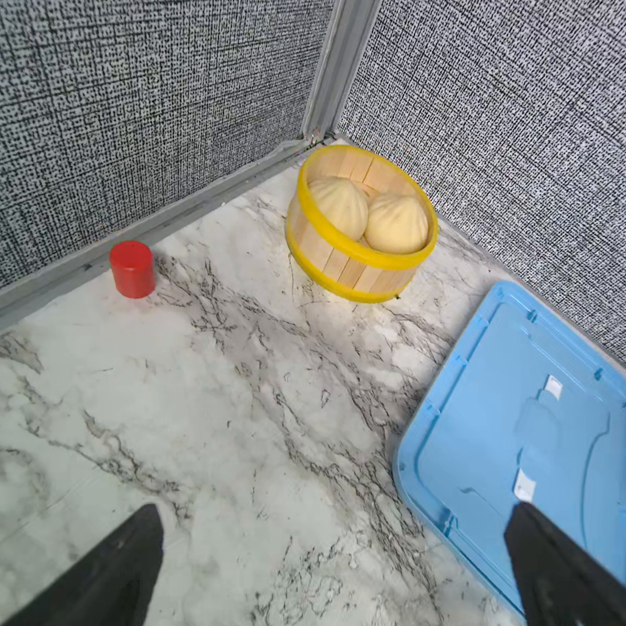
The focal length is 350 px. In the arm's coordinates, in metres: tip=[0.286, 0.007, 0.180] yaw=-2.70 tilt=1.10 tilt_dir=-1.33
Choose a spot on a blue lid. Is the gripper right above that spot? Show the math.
Blue lid: at (530, 425)
Spot straight below the gripper: (233, 559)
Offset right in the image ~ 0.290 m
Offset up in the image ~ 0.114 m
Image right, in the arm's axes = (cos(yaw), sin(yaw)) = (cos(-2.70), sin(-2.70)) = (-0.904, -0.427)
Image up, in the arm's axes = (-sin(yaw), cos(yaw)) = (0.427, -0.904)
Move = offset right * image right + offset up * image up = 0.290 * (-0.904, -0.427) + 0.114 * (0.427, -0.904) = (-0.213, -0.227) m
Target = tip + move = (0.286, 0.007) + (-0.213, -0.227) = (0.073, -0.220) m
Length of the move = sqrt((-0.213)**2 + (-0.227)**2) = 0.311 m
Lined up (within 0.02 m)? 0.311 >= 0.02, so no
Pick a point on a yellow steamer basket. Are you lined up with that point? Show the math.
Yellow steamer basket: at (362, 274)
Spot straight below the gripper: (233, 559)
Offset right in the image ~ 0.087 m
Offset up in the image ~ 0.224 m
Image right, in the arm's axes = (cos(yaw), sin(yaw)) = (cos(-2.70), sin(-2.70)) = (-0.904, -0.427)
Image up, in the arm's axes = (-sin(yaw), cos(yaw)) = (0.427, -0.904)
Move = offset right * image right + offset up * image up = 0.087 * (-0.904, -0.427) + 0.224 * (0.427, -0.904) = (0.017, -0.240) m
Target = tip + move = (0.286, 0.007) + (0.017, -0.240) = (0.303, -0.233) m
Length of the move = sqrt(0.017**2 + (-0.240)**2) = 0.241 m
Lined up (within 0.02 m)? 0.241 >= 0.02, so no
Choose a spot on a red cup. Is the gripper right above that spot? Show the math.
Red cup: at (131, 258)
Spot straight below the gripper: (233, 559)
Offset right in the image ~ -0.110 m
Offset up in the image ~ 0.183 m
Image right, in the arm's axes = (cos(yaw), sin(yaw)) = (cos(-2.70), sin(-2.70)) = (-0.904, -0.427)
Image up, in the arm's axes = (-sin(yaw), cos(yaw)) = (0.427, -0.904)
Move = offset right * image right + offset up * image up = -0.110 * (-0.904, -0.427) + 0.183 * (0.427, -0.904) = (0.178, -0.118) m
Target = tip + move = (0.286, 0.007) + (0.178, -0.118) = (0.464, -0.111) m
Length of the move = sqrt(0.178**2 + (-0.118)**2) = 0.214 m
Lined up (within 0.02 m)? 0.214 >= 0.02, so no
